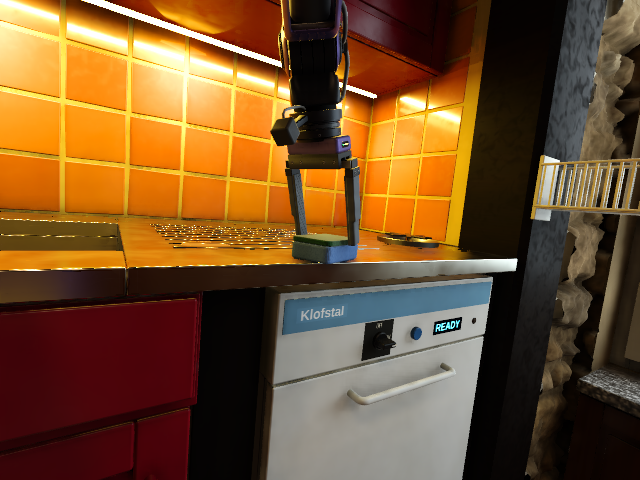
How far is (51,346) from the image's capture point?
0.306 metres

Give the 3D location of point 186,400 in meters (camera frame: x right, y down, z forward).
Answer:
(-0.162, 0.195, 0.398)

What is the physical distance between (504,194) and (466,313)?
305 millimetres

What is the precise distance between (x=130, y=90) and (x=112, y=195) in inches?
10.45

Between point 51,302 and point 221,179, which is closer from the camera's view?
point 51,302

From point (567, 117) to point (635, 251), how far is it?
0.612m

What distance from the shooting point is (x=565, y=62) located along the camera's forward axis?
719mm

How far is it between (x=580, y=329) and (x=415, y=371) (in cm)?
74.5

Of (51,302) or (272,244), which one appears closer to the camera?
(51,302)

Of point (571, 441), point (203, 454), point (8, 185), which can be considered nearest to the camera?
point (203, 454)

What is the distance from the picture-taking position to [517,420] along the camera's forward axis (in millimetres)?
838

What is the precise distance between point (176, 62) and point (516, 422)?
128.1cm

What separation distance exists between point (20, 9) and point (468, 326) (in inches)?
45.92

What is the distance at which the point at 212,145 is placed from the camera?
3.070 feet

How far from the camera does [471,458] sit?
2.726 ft

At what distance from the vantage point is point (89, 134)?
78.3cm

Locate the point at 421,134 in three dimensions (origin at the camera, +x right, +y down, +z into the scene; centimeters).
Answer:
(31.7, -33.0, 102.4)

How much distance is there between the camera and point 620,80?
0.902 m

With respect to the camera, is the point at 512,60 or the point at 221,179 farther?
the point at 221,179

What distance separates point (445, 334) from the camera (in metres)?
0.664

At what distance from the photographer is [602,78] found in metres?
0.879

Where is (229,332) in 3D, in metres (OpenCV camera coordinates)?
(-0.121, 0.123, 0.437)

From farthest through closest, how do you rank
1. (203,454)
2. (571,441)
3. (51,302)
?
(571,441) > (203,454) > (51,302)
